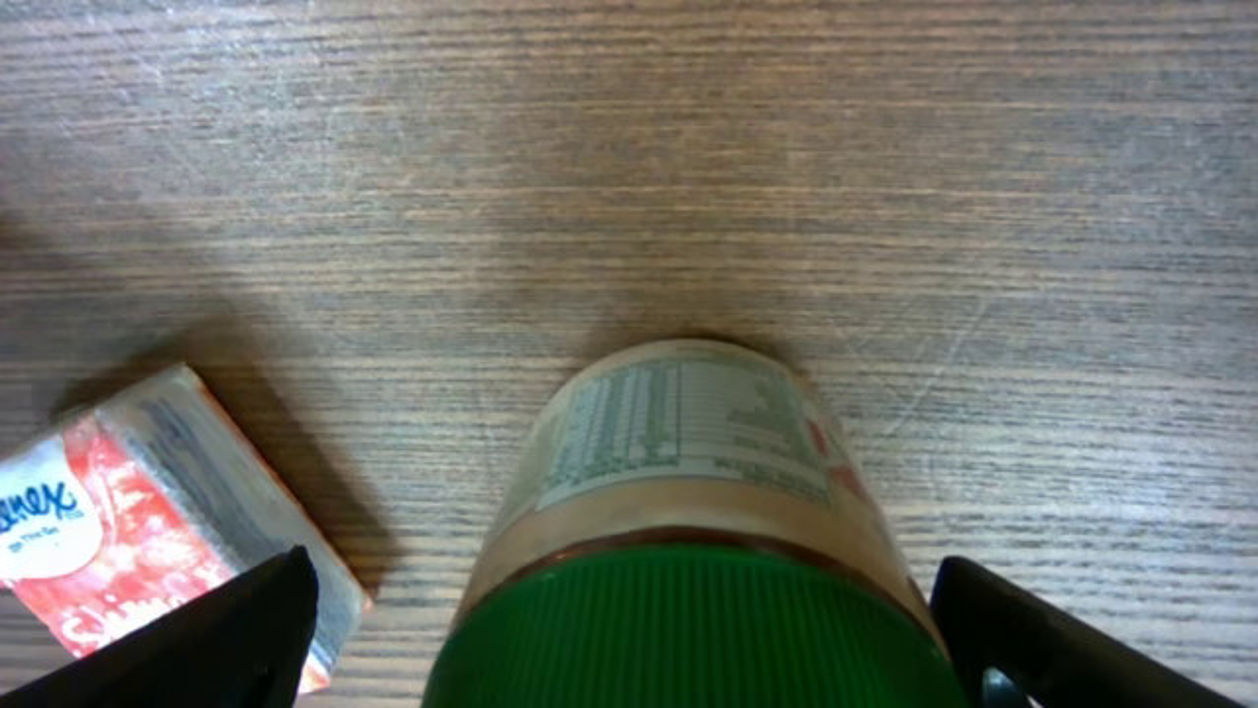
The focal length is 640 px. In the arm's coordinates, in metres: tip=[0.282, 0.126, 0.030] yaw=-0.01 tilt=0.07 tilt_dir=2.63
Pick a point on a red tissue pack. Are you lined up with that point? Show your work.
Red tissue pack: at (118, 531)
Spot straight below the gripper: (635, 438)
Offset right in the picture ≈ -0.098 m
Offset up in the picture ≈ -0.011 m
Picture right, in the arm's axes = (cos(yaw), sin(yaw)) = (cos(-0.01), sin(-0.01)) = (1.000, -0.010)
Picture up, in the arm's axes = (-sin(yaw), cos(yaw)) = (0.010, 1.000)
Move = offset right × picture right + offset up × picture up = -0.098 × (1.000, -0.010) + (-0.011) × (0.010, 1.000) = (-0.098, -0.010) m
New position = tip + move = (0.282, 0.126) + (-0.098, -0.010) = (0.184, 0.116) m
Distance to move = √((-0.098)² + (-0.010)²) = 0.099 m
Lined up (within 0.02 m)? 0.099 ≥ 0.02, so no
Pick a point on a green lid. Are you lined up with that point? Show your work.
Green lid: at (692, 634)
Spot straight below the gripper: (635, 438)
Offset right in the picture ≈ 0.009 m
Offset up in the picture ≈ 0.019 m (measured in the arm's xy plane; from this camera angle, the point appears below the landing spot)
Picture right, in the arm's axes = (cos(yaw), sin(yaw)) = (cos(-0.01), sin(-0.01)) = (1.000, -0.010)
Picture up, in the arm's axes = (-sin(yaw), cos(yaw)) = (0.010, 1.000)
Move = offset right × picture right + offset up × picture up = 0.009 × (1.000, -0.010) + 0.019 × (0.010, 1.000) = (0.009, 0.019) m
New position = tip + move = (0.282, 0.126) + (0.009, 0.019) = (0.291, 0.145) m
Distance to move = √(0.009² + 0.019²) = 0.021 m
Lined up (within 0.02 m)? 0.021 ≥ 0.02, so no
